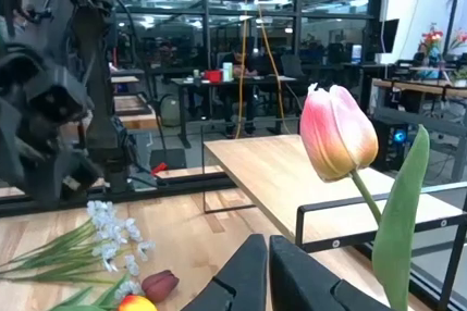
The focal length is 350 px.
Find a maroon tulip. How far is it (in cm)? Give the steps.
Pixel: (159, 285)
Endpoints: (149, 276), (170, 294)
Apparent span = √((170 − 149)² + (294 − 276)²) = 28 px
Physical span ≈ 3.7 cm
Distance from the camera = focal length × physical span / apparent span = 350 × 3.7 / 28 = 46.2 cm
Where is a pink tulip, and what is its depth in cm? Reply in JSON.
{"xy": [336, 128], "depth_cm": 17.9}
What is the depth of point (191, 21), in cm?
421.6
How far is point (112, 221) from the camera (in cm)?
63.1
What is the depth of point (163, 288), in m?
0.458
